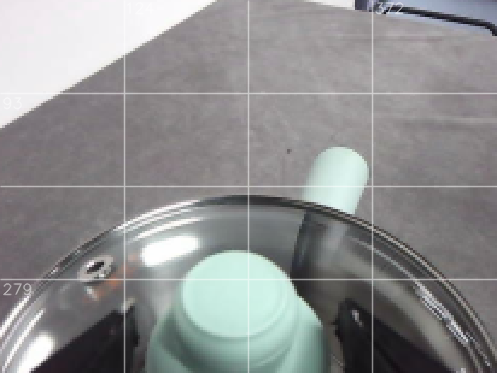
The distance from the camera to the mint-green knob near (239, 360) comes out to 10.4 centimeters.
